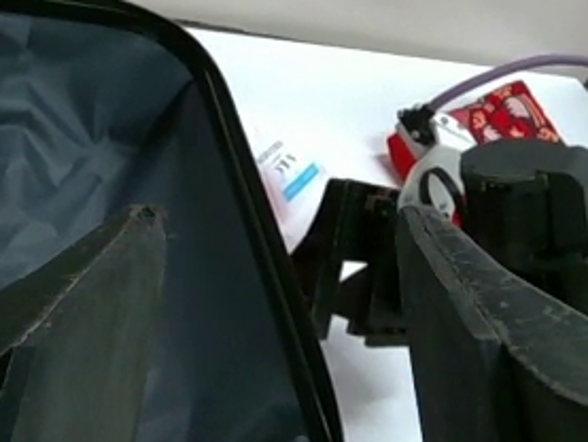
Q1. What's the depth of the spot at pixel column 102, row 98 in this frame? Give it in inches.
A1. Approximately 24.5 inches

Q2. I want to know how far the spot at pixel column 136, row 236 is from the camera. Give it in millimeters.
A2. Approximately 131 millimeters

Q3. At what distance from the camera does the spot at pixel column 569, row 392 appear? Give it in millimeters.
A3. Approximately 66 millimeters

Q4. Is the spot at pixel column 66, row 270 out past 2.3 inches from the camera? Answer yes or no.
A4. Yes

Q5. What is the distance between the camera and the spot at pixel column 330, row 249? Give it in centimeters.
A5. Approximately 50.5 centimeters

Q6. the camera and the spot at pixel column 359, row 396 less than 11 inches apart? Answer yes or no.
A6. No

